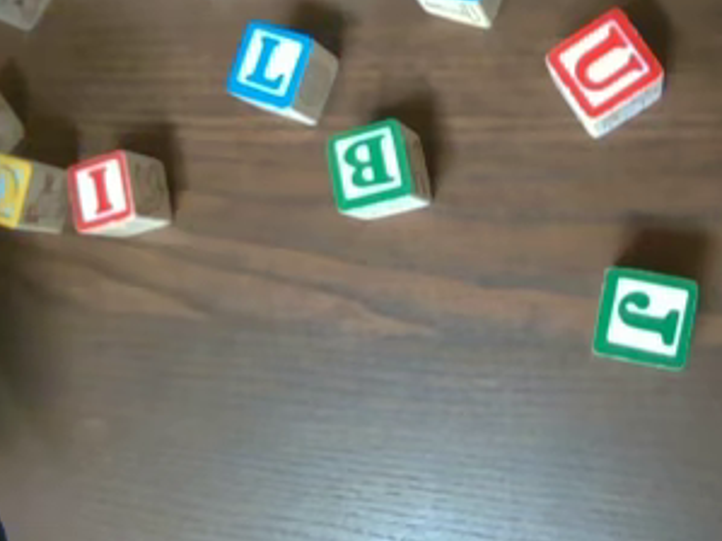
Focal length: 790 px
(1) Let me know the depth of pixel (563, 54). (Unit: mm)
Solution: That's 272 millimeters.
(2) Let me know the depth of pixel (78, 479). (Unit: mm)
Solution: That's 369 millimeters.
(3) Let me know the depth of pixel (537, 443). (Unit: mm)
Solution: That's 300 millimeters.
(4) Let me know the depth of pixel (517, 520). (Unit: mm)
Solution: That's 301 millimeters.
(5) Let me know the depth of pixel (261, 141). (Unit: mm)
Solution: That's 344 millimeters.
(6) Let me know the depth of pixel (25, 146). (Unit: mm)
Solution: That's 388 millimeters.
